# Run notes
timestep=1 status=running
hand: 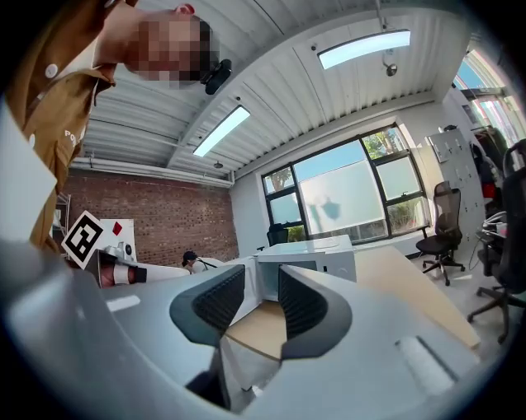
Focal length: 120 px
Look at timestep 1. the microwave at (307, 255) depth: 0.46 m
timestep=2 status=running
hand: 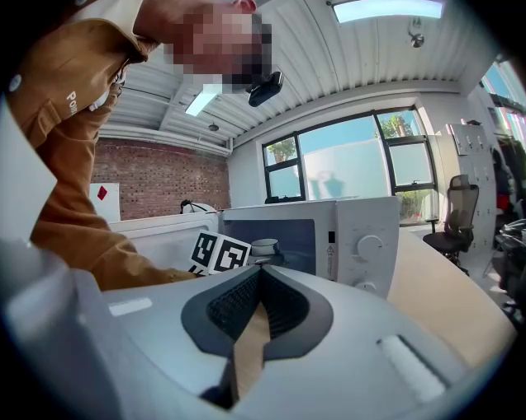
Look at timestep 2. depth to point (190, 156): 2.67 m
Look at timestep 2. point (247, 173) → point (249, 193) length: 0.48 m
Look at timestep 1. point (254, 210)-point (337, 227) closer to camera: point (337, 227)
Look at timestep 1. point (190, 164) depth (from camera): 2.72 m
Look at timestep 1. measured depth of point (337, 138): 2.15 m
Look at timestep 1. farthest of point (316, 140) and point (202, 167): point (202, 167)
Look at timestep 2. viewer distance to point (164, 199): 2.22 m
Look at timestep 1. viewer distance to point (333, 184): 2.43 m
